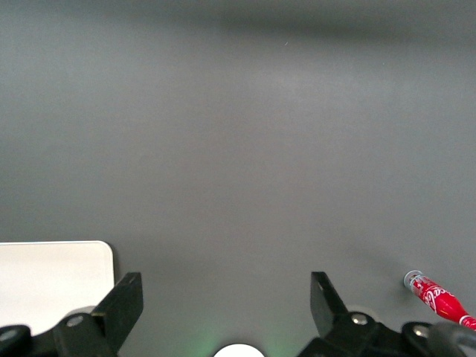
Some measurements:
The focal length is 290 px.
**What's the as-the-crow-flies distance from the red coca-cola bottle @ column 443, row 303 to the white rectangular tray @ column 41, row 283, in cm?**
Best guess: 87.9 centimeters.

